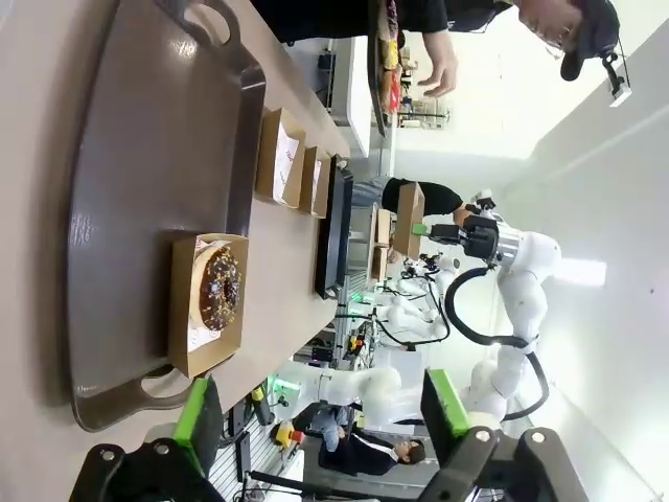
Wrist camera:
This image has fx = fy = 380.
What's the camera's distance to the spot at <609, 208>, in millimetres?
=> Depth: 2368 mm.
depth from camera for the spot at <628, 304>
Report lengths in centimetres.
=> Around 201.6 cm.
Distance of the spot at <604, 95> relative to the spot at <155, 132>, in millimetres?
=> It's about 3359 mm.
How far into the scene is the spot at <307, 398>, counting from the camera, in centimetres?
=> 111.1 cm, roughly.
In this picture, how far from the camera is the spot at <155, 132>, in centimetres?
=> That's 31.1 cm.
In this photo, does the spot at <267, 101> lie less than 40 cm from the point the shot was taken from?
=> No
